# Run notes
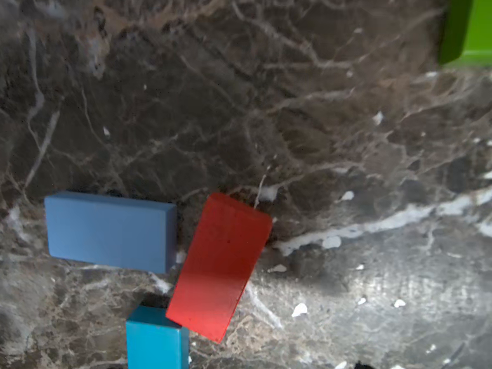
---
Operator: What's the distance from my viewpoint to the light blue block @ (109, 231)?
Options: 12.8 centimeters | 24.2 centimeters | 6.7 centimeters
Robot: 12.8 centimeters
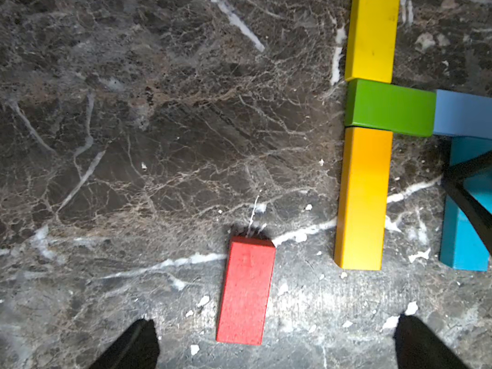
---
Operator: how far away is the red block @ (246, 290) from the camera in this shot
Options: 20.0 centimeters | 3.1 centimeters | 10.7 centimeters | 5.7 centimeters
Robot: 20.0 centimeters
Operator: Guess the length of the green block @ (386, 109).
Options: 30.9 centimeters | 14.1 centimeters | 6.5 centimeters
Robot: 6.5 centimeters
